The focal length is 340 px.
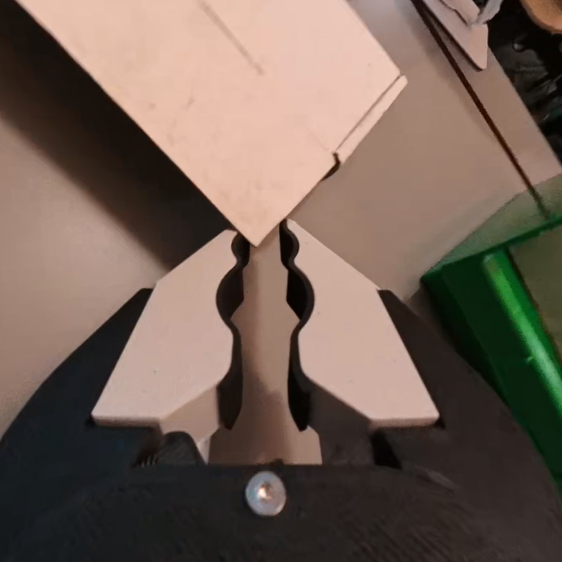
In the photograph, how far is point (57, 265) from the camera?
0.120 meters

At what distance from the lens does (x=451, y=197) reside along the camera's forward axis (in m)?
0.305

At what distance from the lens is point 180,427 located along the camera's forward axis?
0.067 m

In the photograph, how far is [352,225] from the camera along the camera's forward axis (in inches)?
8.60

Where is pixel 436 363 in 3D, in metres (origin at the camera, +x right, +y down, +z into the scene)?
(0.033, 0.017, 0.077)

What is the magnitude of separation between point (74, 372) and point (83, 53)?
0.096 meters

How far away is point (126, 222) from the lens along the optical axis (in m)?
0.137

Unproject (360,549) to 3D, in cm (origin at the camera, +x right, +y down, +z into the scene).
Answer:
(1.0, 3.4, 4.8)

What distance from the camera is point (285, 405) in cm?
16.0

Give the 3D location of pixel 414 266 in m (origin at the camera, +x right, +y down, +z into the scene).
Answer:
(0.093, -0.012, 0.246)

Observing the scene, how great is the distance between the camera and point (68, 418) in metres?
0.064

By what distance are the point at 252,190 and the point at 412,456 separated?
93mm

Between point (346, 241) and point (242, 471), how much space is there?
0.172 metres

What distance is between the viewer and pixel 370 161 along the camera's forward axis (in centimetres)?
24.8

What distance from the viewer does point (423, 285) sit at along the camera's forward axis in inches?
9.65
